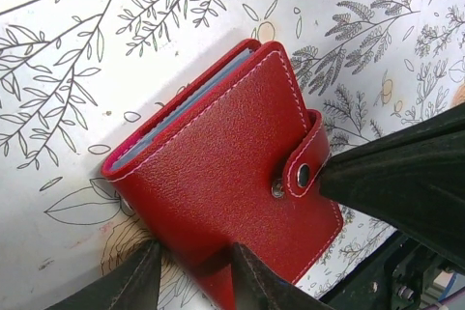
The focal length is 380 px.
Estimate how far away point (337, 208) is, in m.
0.18
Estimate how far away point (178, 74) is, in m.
0.13
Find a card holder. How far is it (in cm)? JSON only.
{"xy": [219, 170], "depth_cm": 13.5}
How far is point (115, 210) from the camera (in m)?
0.14
